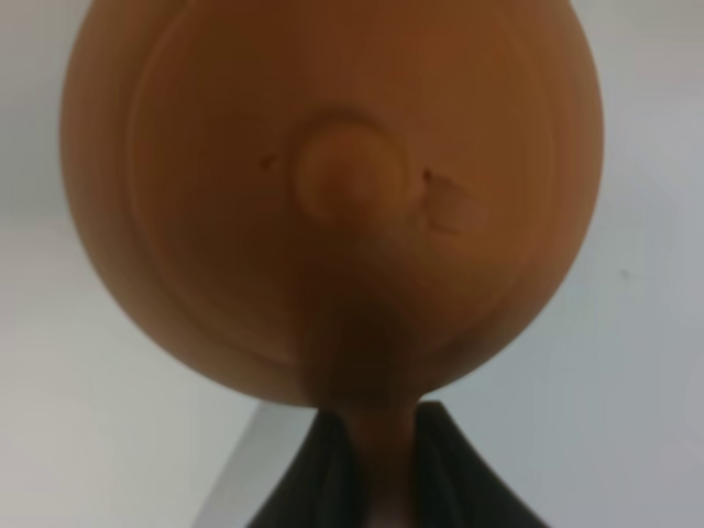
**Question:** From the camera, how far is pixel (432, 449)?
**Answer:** 97 mm

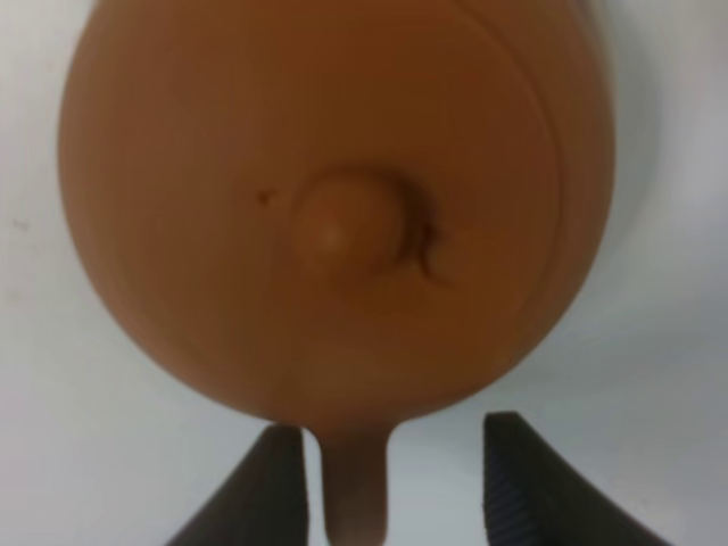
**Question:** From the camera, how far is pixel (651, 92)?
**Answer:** 141 mm

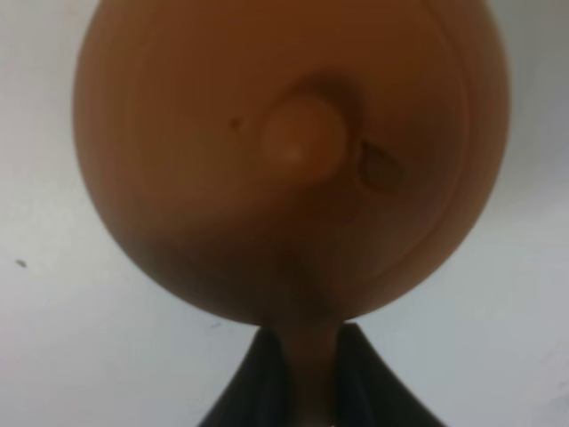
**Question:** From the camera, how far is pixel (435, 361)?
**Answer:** 180 mm

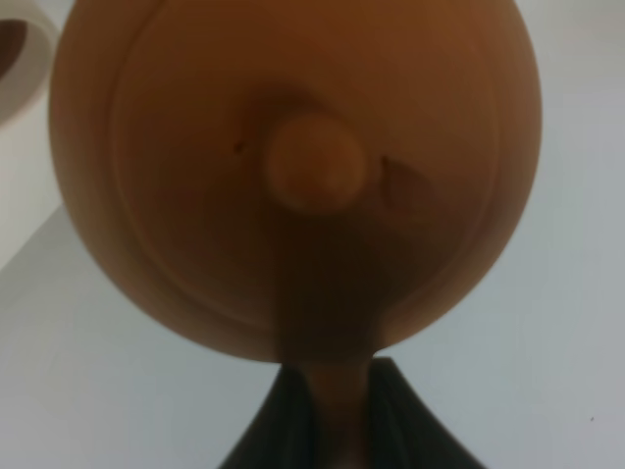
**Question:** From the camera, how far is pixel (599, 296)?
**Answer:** 306 mm

